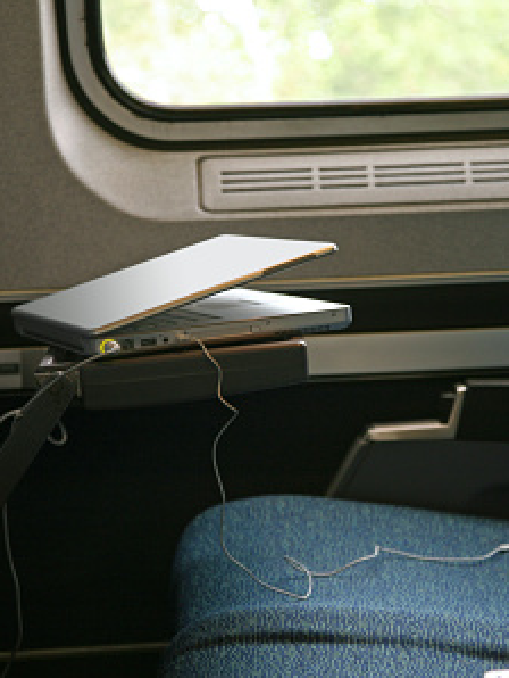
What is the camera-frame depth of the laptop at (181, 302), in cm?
135.8
